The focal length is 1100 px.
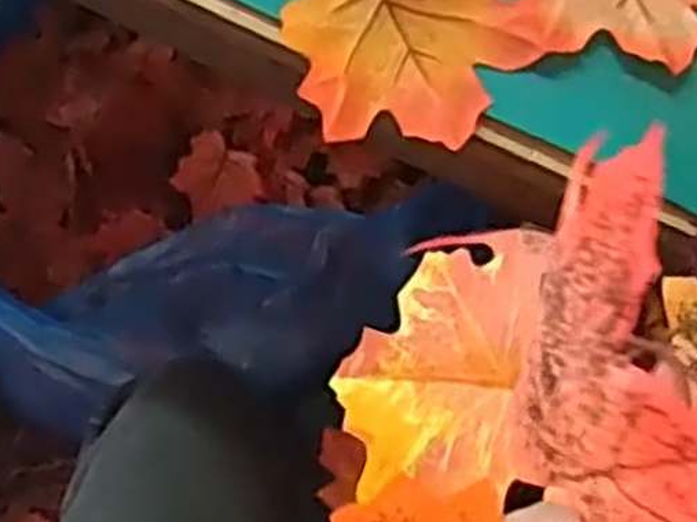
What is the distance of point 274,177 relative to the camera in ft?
3.28

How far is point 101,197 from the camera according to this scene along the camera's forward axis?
103.3 cm

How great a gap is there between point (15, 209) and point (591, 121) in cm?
74.6

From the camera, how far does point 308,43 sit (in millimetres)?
400

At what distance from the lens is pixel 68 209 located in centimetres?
103.6

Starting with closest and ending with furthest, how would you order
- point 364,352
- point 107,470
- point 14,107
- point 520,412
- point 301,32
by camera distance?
point 520,412
point 364,352
point 301,32
point 107,470
point 14,107

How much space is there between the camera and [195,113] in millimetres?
1024

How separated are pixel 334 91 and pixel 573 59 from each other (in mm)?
89

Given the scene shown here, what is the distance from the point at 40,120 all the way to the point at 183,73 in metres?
0.16

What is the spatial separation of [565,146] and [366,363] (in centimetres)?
11.0

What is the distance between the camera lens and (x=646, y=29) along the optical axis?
1.310 ft

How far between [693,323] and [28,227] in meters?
0.79

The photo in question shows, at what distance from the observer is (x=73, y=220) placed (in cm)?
103.4

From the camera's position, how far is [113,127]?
3.372 ft

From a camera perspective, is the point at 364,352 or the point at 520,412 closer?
the point at 520,412

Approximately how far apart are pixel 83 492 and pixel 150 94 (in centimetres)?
50.9

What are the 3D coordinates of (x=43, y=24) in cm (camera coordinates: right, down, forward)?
(-29.0, -22.6, 105.1)

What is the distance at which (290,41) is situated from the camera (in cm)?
40.0

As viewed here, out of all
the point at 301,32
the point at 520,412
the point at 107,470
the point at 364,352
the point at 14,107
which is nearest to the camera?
the point at 520,412

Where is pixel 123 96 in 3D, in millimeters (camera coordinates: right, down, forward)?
(-209, -153, 1026)

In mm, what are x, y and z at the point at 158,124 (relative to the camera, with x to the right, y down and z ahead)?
(-176, -127, 1027)

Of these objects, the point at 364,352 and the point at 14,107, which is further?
the point at 14,107

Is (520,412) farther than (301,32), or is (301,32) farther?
(301,32)
